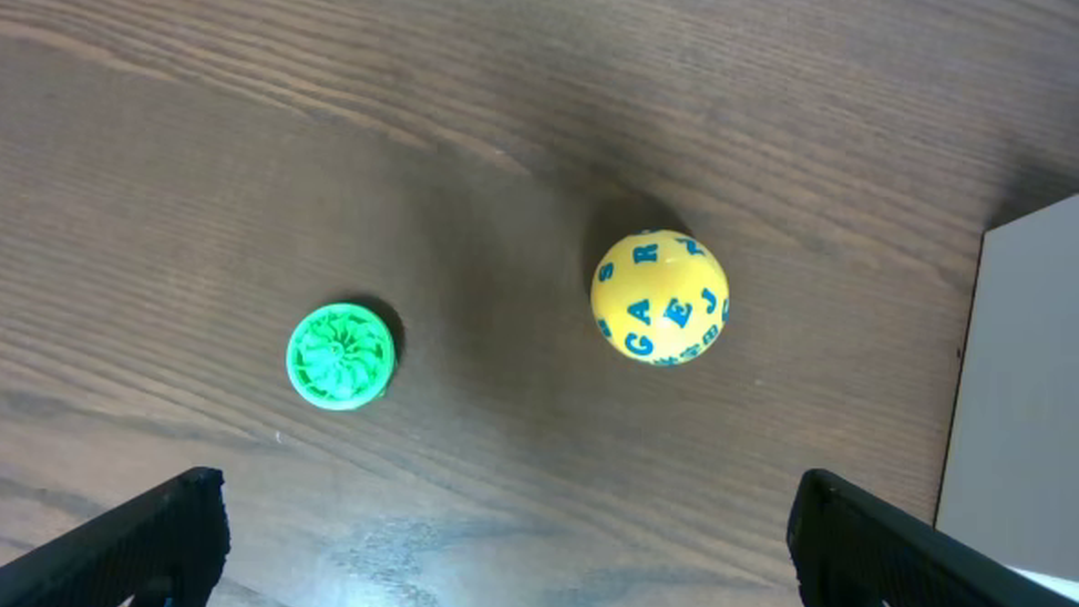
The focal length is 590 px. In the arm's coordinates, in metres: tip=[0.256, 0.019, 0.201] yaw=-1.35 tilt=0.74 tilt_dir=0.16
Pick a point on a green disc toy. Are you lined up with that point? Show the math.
Green disc toy: at (339, 352)
Where the gripper would land if lowered vertically: (473, 476)
Gap right in the image ≈ -0.066 m
Gap up in the image ≈ 0.058 m
Image right, in the arm's axes = (cos(yaw), sin(yaw)) = (cos(-1.35), sin(-1.35)) = (0.219, -0.976)
Image up, in the arm's axes = (-sin(yaw), cos(yaw)) = (0.976, 0.219)
Move = gap right × image right + gap up × image up = -0.066 × (0.219, -0.976) + 0.058 × (0.976, 0.219) = (0.042, 0.077) m
Target = tip + move = (0.256, 0.019) + (0.042, 0.077) = (0.298, 0.096) m
Distance to move = √(0.042² + 0.077²) = 0.088 m
Lined up (within 0.02 m)? 0.088 ≥ 0.02, so no
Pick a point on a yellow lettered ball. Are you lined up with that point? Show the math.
Yellow lettered ball: at (660, 294)
Where the gripper would land if lowered vertically: (473, 476)
Gap right in the image ≈ 0.079 m
Gap up in the image ≈ 0.080 m
Image right, in the arm's axes = (cos(yaw), sin(yaw)) = (cos(-1.35), sin(-1.35)) = (0.219, -0.976)
Image up, in the arm's axes = (-sin(yaw), cos(yaw)) = (0.976, 0.219)
Move = gap right × image right + gap up × image up = 0.079 × (0.219, -0.976) + 0.080 × (0.976, 0.219) = (0.095, -0.060) m
Target = tip + move = (0.256, 0.019) + (0.095, -0.060) = (0.351, -0.041) m
Distance to move = √(0.095² + (-0.060)²) = 0.112 m
Lined up (within 0.02 m)? 0.112 ≥ 0.02, so no
